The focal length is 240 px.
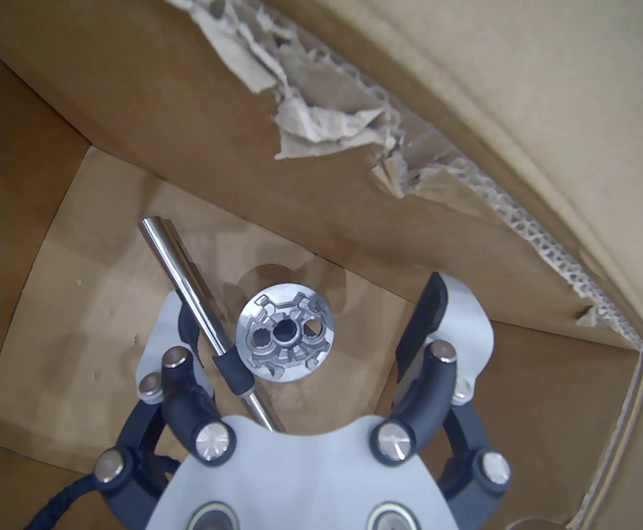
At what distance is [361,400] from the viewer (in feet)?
0.720

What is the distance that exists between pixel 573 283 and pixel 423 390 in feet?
0.195

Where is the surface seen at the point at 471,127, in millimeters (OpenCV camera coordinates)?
(31, -27, 44)

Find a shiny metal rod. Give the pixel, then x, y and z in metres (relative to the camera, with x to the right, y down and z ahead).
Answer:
[180,272], at (-0.087, 0.004, 0.158)

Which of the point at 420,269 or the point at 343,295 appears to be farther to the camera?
the point at 343,295

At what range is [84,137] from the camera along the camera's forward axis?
0.140 meters

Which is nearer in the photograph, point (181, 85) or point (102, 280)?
point (181, 85)

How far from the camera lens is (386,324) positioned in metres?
0.222

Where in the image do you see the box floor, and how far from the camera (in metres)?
(91,261), 0.156 metres

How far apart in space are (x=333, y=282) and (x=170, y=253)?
0.122m

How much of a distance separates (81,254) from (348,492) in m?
0.199

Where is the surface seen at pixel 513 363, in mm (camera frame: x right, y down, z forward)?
(123, 59, 144)

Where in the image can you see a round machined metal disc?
[284,331]

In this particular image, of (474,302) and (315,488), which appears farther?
(474,302)

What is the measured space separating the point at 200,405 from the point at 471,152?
0.092 metres

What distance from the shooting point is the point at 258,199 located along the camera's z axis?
5.00 inches

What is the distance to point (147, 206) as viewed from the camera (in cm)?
16.5

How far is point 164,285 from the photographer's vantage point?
0.557 ft

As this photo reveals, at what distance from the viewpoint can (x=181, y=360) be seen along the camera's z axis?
0.258ft

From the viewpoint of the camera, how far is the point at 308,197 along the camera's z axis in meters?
0.101
